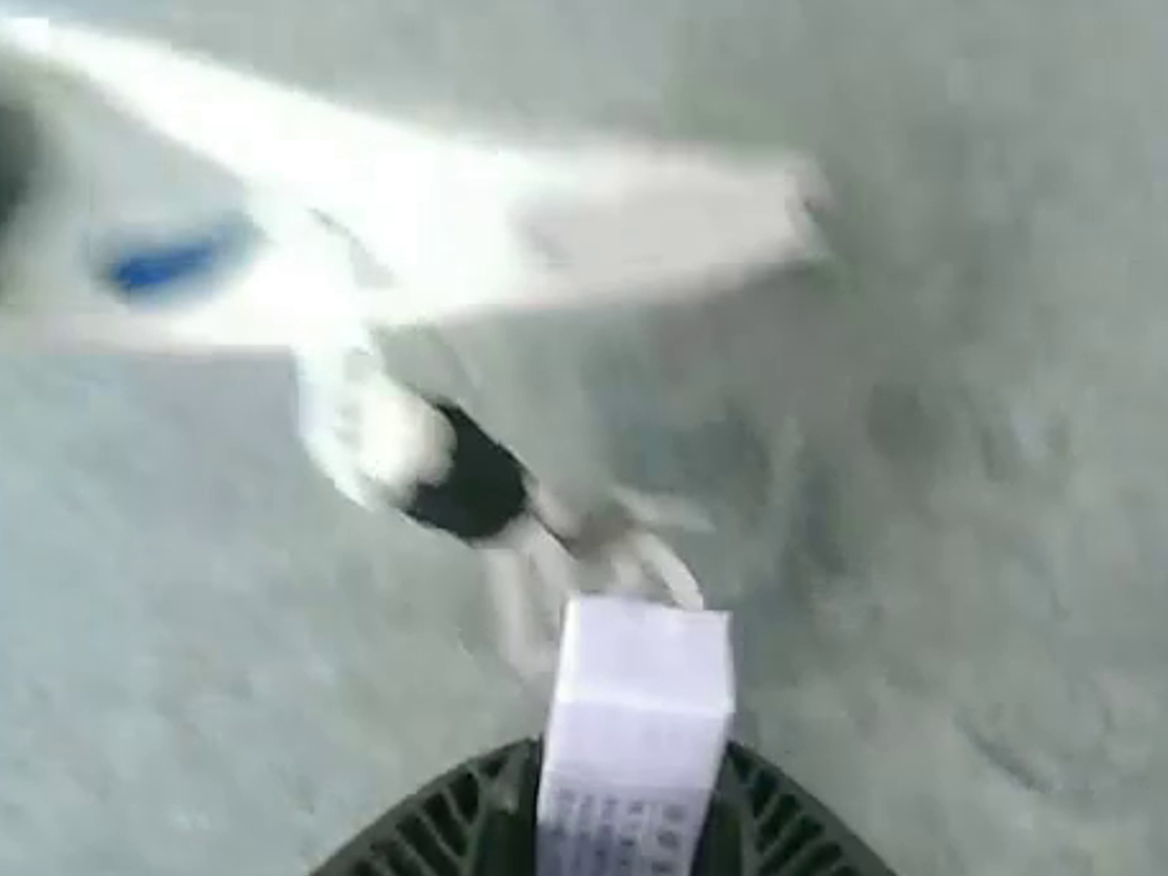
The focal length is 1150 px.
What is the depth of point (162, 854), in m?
0.37
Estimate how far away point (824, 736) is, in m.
0.31
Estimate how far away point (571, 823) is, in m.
0.13
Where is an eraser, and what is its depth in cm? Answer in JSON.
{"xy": [640, 695], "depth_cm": 11.9}
